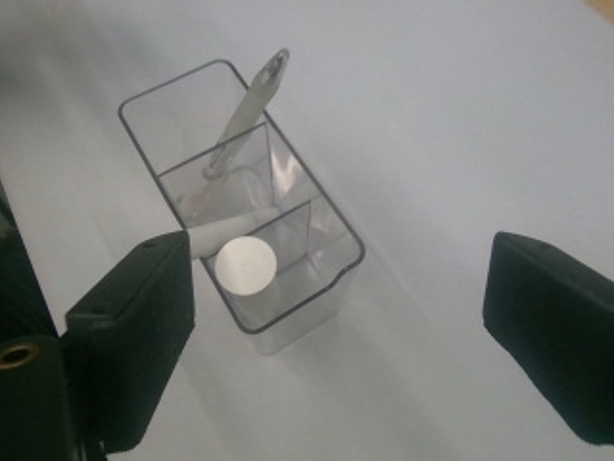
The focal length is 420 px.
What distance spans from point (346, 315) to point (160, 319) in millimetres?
200

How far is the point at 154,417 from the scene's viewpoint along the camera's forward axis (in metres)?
0.237

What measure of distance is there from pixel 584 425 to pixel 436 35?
360mm

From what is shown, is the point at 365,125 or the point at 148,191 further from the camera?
the point at 365,125

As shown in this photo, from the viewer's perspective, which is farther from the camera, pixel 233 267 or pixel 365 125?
pixel 365 125

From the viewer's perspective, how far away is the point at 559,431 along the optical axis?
0.245 m

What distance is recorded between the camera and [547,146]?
321 mm

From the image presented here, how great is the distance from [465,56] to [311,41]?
0.427ft

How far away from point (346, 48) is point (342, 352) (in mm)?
248

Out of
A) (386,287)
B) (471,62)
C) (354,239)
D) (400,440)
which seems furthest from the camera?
(471,62)

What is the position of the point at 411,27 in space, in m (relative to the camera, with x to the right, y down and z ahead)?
(0.091, -0.177, 0.366)

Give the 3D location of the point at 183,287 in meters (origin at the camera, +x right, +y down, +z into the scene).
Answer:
(-0.026, 0.012, 0.088)

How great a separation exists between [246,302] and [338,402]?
0.104 meters

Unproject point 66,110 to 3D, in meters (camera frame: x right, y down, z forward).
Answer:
(-0.188, -0.094, 0.318)

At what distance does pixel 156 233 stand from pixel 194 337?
0.252 feet

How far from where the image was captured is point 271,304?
190mm

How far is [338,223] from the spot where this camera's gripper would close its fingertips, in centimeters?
7.2

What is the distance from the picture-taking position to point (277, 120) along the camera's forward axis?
322mm

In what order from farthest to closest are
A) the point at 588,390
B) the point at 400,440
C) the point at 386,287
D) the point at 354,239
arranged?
the point at 386,287, the point at 400,440, the point at 354,239, the point at 588,390

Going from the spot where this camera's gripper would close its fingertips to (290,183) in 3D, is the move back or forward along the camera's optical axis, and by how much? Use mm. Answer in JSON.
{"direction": "forward", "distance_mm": 101}

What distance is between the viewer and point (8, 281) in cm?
32.3

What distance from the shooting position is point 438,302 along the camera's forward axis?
271 mm

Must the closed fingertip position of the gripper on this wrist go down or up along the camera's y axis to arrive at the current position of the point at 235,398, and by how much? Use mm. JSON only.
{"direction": "down", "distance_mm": 92}

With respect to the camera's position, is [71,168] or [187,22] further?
[187,22]

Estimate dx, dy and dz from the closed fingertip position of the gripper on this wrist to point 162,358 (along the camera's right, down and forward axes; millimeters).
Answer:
(-32, 17, -35)

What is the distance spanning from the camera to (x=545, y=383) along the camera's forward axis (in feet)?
0.260

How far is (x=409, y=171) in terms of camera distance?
1.011 feet
